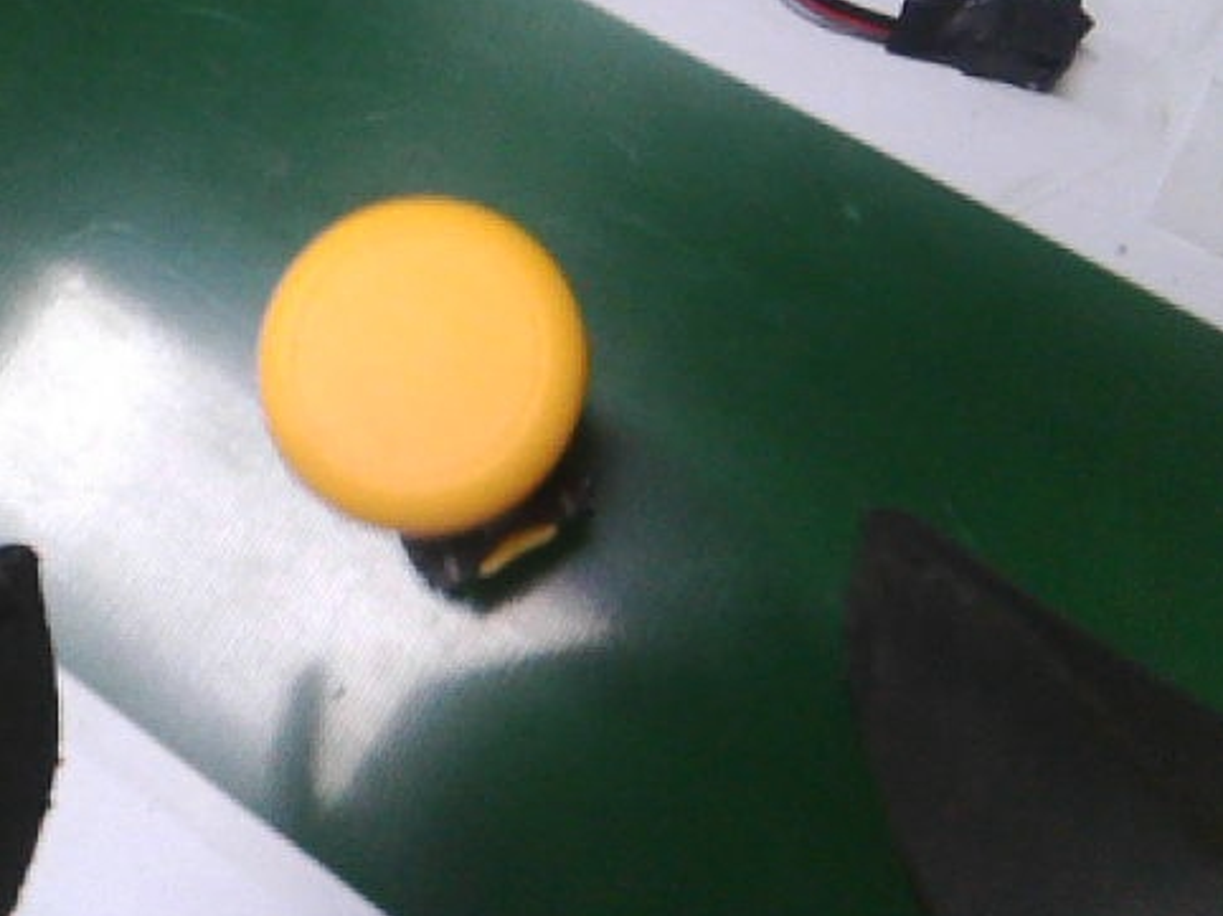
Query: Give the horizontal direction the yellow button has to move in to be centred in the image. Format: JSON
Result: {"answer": "right"}
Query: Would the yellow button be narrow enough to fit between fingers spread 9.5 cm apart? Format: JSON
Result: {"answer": true}
